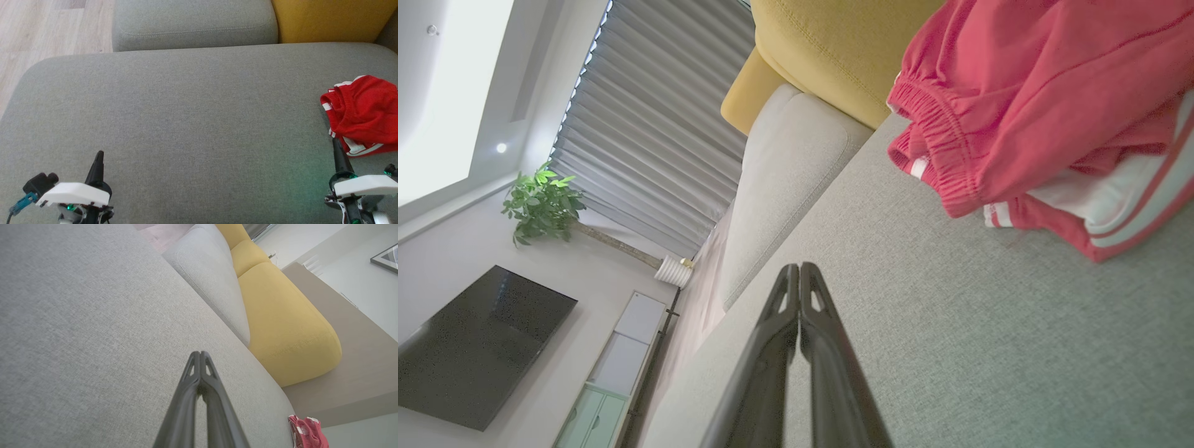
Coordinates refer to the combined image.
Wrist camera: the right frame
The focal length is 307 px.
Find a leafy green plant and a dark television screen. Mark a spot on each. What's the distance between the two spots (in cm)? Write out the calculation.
Leafy green plant: at (541, 202), depth ≈ 301.1 cm
Dark television screen: at (478, 350), depth ≈ 208.6 cm
Difference in the image plane ≈ 122.3 cm
Depth difference = 301.1 - 208.6 = 92.5 cm
Distance = √(difference in the image plane² + depth difference²) = √(122.3² + 92.5²) = 153.3 cm
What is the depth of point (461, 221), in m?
2.705
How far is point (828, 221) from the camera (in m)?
0.370
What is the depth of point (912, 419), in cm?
17.2
